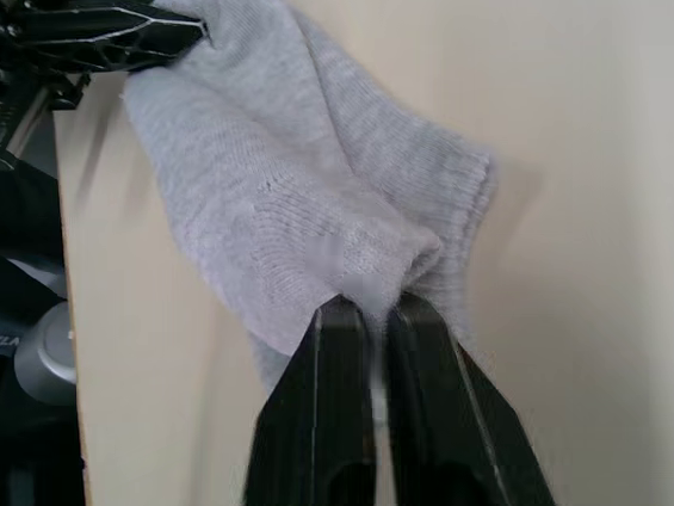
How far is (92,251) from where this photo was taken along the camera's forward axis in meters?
0.21

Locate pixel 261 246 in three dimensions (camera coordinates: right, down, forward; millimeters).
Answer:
(-18, -2, 116)

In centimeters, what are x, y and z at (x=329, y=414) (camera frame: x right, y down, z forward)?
(-0.1, 2.1, 6.2)

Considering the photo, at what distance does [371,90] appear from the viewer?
0.14m

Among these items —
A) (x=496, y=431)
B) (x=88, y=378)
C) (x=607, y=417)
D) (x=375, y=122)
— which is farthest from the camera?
(x=88, y=378)

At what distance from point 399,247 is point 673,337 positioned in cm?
6.2

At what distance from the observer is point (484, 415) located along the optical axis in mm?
63

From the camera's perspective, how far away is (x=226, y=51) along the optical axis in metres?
0.17

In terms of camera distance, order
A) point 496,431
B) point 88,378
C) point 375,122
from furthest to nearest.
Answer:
point 88,378 → point 375,122 → point 496,431

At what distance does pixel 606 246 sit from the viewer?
4.22 inches

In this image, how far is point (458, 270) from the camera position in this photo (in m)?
0.11

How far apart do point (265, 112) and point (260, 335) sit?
2.93 inches

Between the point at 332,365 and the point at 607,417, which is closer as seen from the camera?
the point at 332,365

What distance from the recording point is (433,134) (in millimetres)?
126

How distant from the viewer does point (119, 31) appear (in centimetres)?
17.3

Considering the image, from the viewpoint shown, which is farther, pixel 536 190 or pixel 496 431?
pixel 536 190

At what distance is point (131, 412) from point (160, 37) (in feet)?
0.45

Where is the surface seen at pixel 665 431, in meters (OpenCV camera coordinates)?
(0.067, 0.036, 0.094)

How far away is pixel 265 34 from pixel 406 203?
8.6cm

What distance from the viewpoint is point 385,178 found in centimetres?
12.4

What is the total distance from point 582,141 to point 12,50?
20.0 cm

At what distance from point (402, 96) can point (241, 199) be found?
0.06m

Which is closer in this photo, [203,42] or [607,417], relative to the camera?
[607,417]
